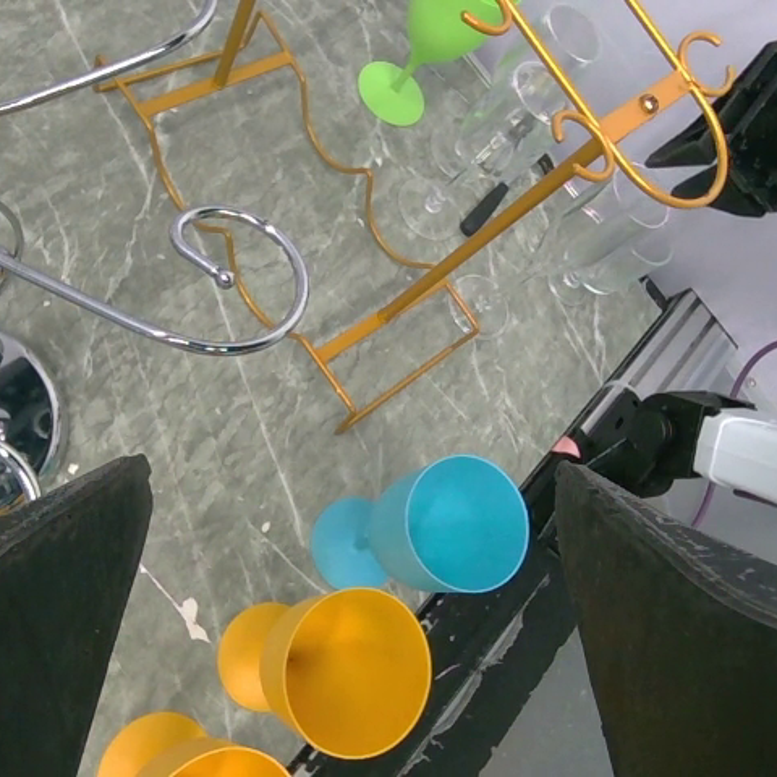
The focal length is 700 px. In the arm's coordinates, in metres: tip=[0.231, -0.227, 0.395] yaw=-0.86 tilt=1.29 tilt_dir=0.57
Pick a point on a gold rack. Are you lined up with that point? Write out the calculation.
Gold rack: pixel (615, 125)
Spot straight below the gripper: (120, 602)
Gap right in the picture ≈ 0.145 m
Gap up in the picture ≈ 0.189 m
Picture right, in the arm's axes = (cos(yaw), sin(yaw)) = (cos(-0.86), sin(-0.86)) = (0.652, -0.758)
Picture up, in the arm's axes = (-sin(yaw), cos(yaw)) = (0.758, 0.652)
Move = gap right × picture right + gap up × picture up = 0.145 × (0.652, -0.758) + 0.189 × (0.758, 0.652) = (0.238, 0.013) m
New position = tip + move = (0.231, -0.227) + (0.238, 0.013) = (0.469, -0.214) m
Length of the move = √(0.238² + 0.013²) = 0.238 m
Lined up (within 0.02 m)? 0.238 ≥ 0.02, so no
